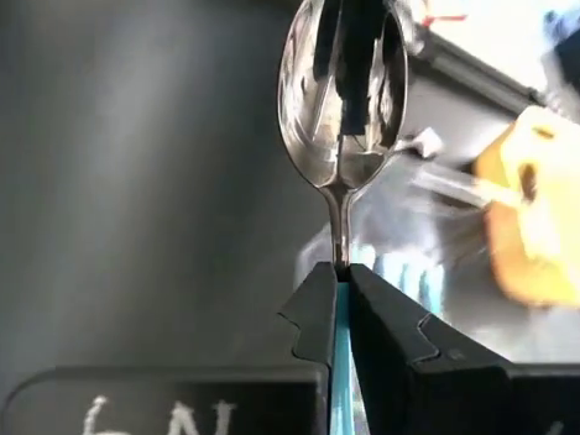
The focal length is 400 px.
Depth to the spot at pixel (37,88), please. Measure in centimetres.

27.3cm

What distance is the spot at pixel (156,351) from the camera at in centimetres?

24.2cm

Which is farther away in this picture, the spot at pixel (372,140) or the spot at pixel (79,21)?

the spot at pixel (79,21)

How far away from the viewer does the spot at pixel (34,335) sit in centimetres?

22.0cm

